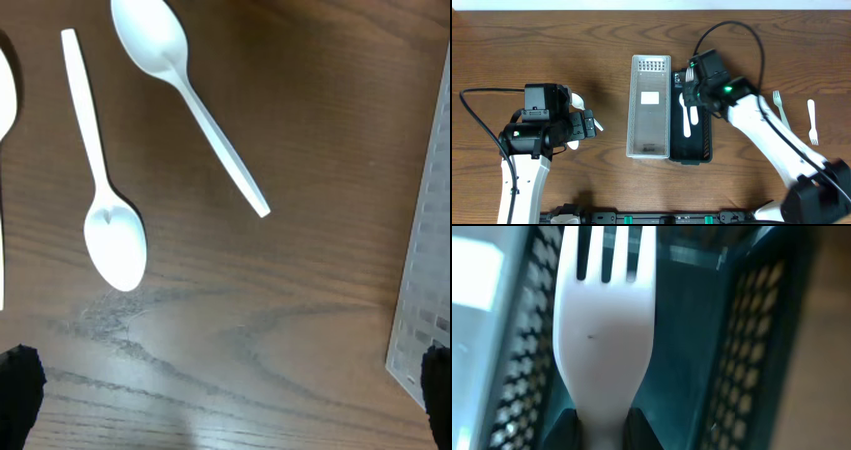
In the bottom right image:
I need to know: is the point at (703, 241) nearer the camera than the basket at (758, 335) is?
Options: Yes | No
No
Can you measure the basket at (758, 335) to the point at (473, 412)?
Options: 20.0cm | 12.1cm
20.0cm
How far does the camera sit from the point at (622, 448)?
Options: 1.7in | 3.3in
3.3in
